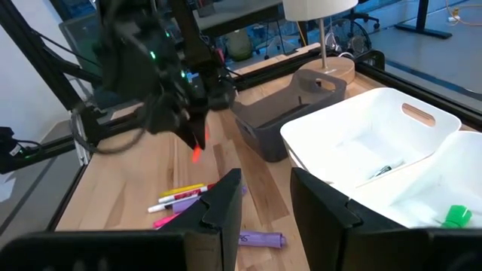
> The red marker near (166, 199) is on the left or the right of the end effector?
left
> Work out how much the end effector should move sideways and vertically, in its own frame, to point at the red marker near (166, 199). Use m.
0.146 m left and 0.192 m down
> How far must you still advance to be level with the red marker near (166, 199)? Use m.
0.255 m
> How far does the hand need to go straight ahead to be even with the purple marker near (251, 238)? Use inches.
6.0 in
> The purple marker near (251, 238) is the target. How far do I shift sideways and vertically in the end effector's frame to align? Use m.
0.003 m left and 0.178 m down
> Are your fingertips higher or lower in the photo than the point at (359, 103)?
lower
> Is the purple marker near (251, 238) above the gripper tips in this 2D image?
no
